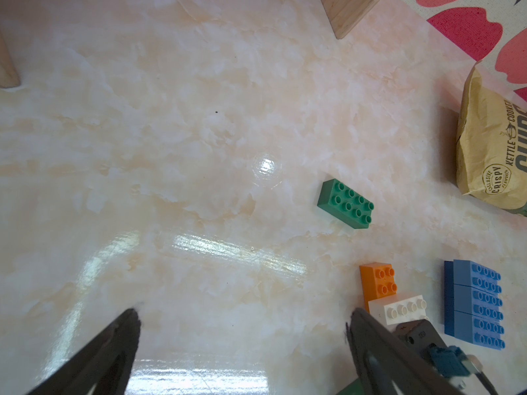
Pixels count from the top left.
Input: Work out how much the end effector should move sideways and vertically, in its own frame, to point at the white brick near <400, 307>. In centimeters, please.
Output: 16.6 centimeters to the right / 12.2 centimeters down
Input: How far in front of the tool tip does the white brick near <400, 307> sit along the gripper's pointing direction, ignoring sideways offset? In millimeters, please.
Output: 98 millimeters
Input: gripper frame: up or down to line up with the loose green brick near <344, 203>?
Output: down
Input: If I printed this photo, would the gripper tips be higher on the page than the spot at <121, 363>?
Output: yes
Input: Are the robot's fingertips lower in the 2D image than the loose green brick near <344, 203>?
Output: yes
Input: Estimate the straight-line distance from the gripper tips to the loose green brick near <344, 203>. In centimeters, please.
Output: 19.9 centimeters
